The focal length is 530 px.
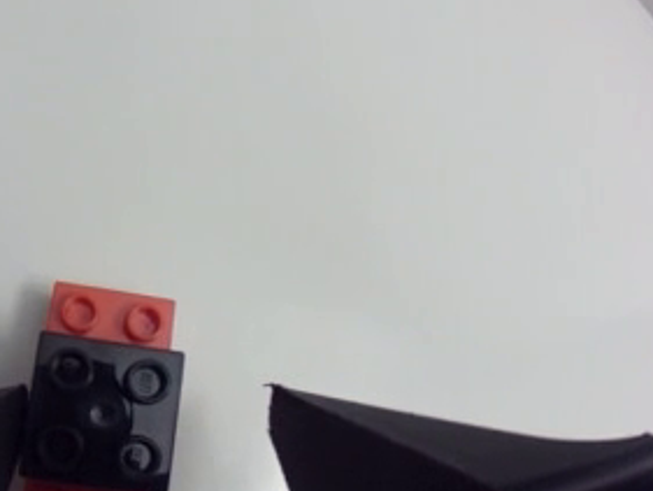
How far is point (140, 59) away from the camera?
16.8cm

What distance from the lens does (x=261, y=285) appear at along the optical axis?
16.1 centimetres

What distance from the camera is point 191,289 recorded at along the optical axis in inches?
5.93

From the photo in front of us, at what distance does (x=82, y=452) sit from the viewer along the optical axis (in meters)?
0.096

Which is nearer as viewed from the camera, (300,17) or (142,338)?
(142,338)

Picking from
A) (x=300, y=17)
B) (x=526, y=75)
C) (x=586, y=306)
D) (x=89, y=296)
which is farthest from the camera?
(x=526, y=75)

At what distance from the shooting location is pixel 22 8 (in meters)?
0.154

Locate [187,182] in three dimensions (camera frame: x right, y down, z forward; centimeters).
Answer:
(-4.3, -2.0, 16.0)

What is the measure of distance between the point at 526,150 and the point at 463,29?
0.070 metres

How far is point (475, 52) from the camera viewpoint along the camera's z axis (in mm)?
254

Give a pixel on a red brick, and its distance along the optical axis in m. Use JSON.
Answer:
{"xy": [115, 310], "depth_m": 0.123}

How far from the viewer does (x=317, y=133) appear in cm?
19.0

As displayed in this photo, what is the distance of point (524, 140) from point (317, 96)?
0.115 meters

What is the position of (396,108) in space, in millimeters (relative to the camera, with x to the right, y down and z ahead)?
(31, -55, 212)

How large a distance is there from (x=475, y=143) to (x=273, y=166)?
0.335 ft

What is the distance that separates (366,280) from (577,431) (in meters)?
0.129

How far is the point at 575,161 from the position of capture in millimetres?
266

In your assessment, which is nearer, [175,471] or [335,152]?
[175,471]
